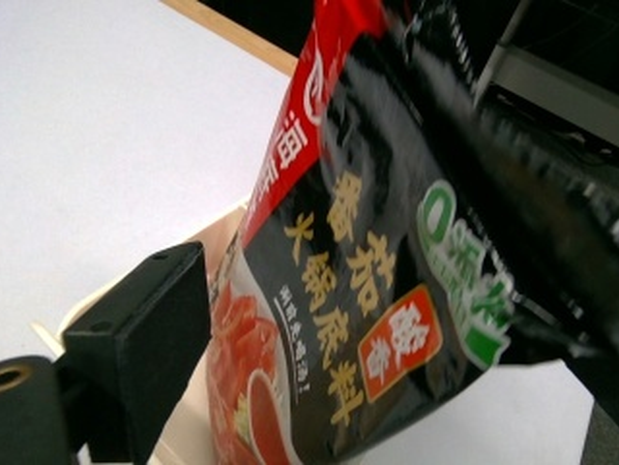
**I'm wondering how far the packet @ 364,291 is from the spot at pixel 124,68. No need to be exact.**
41 cm

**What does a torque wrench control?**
How tightly a fastener is turned

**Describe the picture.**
A glossy food packet rests in a pale beige container on a white surface, with black gripper parts at the lower left.

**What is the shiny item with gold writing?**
It is a packet of tomato hot pot soup base.

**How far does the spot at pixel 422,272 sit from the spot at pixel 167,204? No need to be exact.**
27 cm

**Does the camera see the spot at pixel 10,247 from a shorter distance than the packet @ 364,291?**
no

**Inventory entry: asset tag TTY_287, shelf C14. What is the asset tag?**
TTY_287

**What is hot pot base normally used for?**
Making hot pot broth

